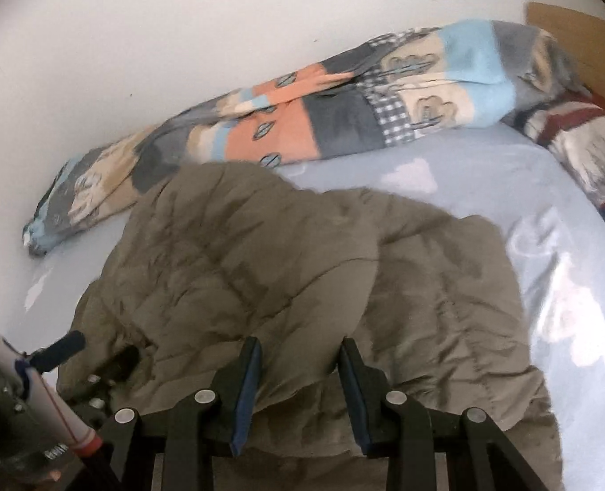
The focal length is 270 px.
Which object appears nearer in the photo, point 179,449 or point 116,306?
point 179,449

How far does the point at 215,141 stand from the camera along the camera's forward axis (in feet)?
1.607

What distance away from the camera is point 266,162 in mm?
479

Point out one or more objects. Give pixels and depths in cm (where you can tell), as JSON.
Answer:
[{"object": "pale-blue bed", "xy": [569, 278]}, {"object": "patchwork quilt", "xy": [302, 119], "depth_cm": 45.2}]

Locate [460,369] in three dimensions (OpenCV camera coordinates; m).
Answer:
(0.105, 0.078, 0.143)

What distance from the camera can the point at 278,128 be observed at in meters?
0.461

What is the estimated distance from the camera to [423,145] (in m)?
0.442

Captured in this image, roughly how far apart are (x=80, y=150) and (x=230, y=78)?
0.837 meters

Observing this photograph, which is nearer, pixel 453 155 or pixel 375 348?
pixel 375 348

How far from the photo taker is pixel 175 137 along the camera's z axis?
510mm

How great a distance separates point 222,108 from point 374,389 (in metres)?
0.614

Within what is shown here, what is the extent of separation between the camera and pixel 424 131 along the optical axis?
1.441 ft

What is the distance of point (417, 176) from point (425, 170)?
2.4 cm

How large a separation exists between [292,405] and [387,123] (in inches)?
17.58

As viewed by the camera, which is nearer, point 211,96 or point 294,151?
point 294,151

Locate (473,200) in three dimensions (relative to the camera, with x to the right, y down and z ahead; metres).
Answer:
(0.241, -0.069, 0.327)

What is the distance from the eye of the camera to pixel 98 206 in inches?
22.42

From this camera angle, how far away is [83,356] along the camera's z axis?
0.173 metres
